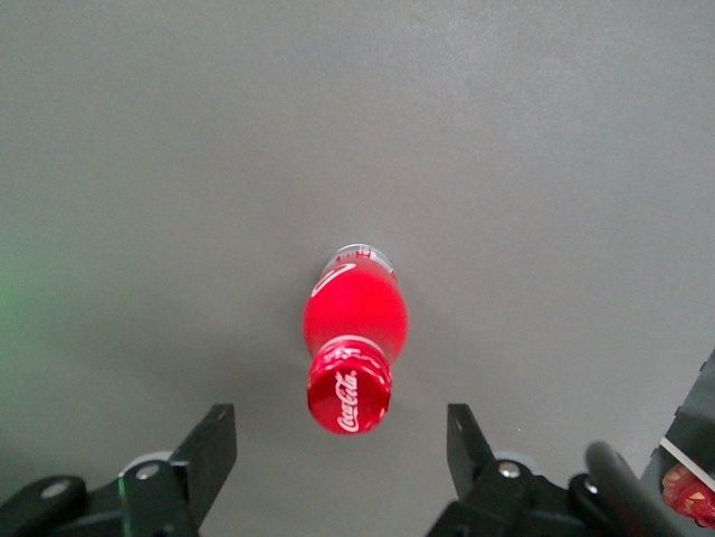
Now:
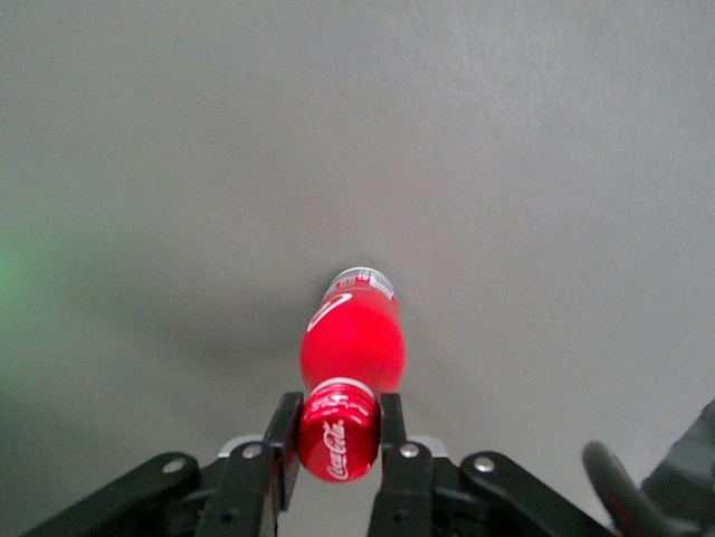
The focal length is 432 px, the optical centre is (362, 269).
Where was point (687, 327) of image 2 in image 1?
[695, 235]
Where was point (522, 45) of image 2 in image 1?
out of view
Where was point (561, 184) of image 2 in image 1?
[535, 103]
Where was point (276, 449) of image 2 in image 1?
on the gripper
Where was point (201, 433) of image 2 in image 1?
hidden
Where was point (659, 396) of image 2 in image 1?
[679, 315]
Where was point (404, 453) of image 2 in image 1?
on the gripper
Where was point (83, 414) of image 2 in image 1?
[77, 430]
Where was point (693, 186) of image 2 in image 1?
[674, 83]
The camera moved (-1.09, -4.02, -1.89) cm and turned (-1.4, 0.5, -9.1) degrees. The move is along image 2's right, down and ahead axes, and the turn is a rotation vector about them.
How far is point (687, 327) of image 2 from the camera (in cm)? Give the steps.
Match in image 1: (695, 235)
Lens distortion: small
Without the rotation = (695, 235) rotated by (1.4, -0.5, 9.1) degrees = (691, 277)
Shift in y = 277 - 327 = -50 px
Pixels from centre = 277 - 269 = 8 px
Depth = (focal length × move down - pixels from centre × move ahead) / shift = (432 × (-4.02) - 8 × (-1.89)) / (-50) = (-1736.64 - (-15.12)) / (-50) = -1721.52 / (-50) = 34.4 cm
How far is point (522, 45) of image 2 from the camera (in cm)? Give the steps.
Match in image 1: out of view, so can't triangulate
Estimated depth ≈ 29.4 cm
